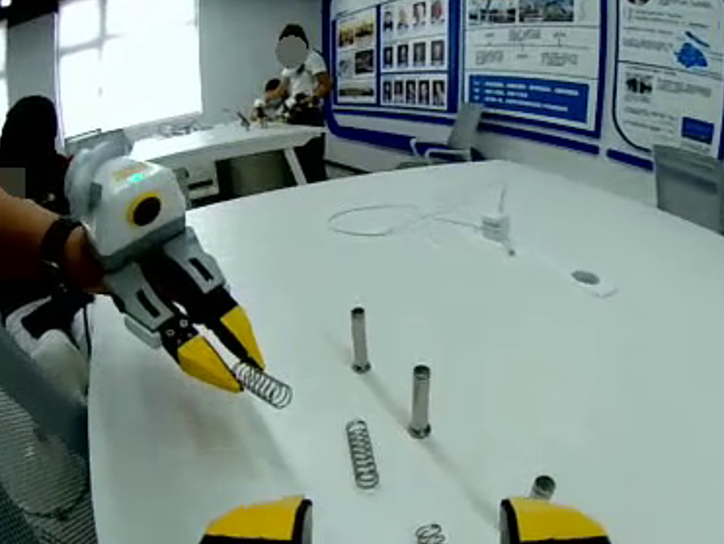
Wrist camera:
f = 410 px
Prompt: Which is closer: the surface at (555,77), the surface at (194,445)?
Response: The surface at (194,445).

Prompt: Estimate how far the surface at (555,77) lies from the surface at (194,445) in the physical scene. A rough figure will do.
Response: 2.5 m.

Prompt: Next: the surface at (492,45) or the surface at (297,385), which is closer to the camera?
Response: The surface at (297,385).

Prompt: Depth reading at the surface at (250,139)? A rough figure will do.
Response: 2.2 m.

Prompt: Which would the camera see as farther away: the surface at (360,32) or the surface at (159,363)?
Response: The surface at (360,32).

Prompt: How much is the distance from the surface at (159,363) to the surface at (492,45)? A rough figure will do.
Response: 2.8 m.

